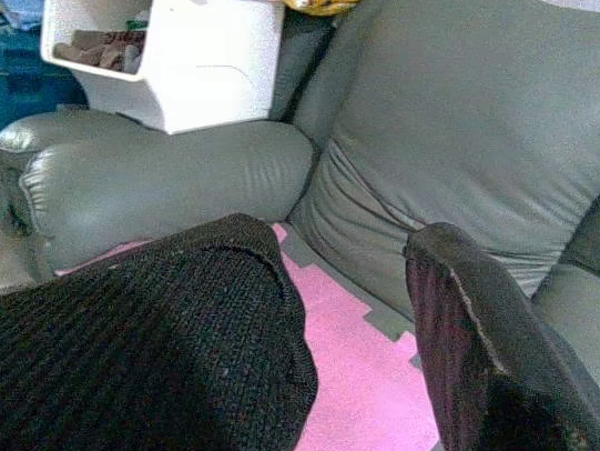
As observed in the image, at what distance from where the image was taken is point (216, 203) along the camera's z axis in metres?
0.849

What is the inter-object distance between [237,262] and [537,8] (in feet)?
2.744

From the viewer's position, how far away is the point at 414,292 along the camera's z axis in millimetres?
100

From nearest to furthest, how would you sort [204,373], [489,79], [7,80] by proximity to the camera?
[204,373]
[489,79]
[7,80]

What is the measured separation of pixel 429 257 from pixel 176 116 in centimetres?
85.3

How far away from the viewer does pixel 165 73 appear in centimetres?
80.7

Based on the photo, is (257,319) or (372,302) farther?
(372,302)

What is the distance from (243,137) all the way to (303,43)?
301 millimetres

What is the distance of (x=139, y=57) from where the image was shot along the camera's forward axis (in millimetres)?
879

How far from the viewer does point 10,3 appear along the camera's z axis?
964mm

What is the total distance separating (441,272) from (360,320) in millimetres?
697

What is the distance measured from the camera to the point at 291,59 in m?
1.050

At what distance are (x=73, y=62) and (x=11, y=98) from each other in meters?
0.183

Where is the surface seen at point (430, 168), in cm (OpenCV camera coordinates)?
(22.6, -9.8, 76.3)

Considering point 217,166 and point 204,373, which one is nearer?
point 204,373

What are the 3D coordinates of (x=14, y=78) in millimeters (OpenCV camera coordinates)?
(-605, -312, 942)

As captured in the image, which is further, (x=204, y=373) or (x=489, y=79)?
(x=489, y=79)

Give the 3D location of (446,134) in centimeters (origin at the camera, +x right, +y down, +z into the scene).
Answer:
(24.7, -15.1, 74.3)

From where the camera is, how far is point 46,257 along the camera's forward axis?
2.383 feet

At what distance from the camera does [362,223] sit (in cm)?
83.2

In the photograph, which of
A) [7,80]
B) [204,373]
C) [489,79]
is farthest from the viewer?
[7,80]

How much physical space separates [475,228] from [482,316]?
0.727m

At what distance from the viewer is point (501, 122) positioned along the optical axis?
695mm
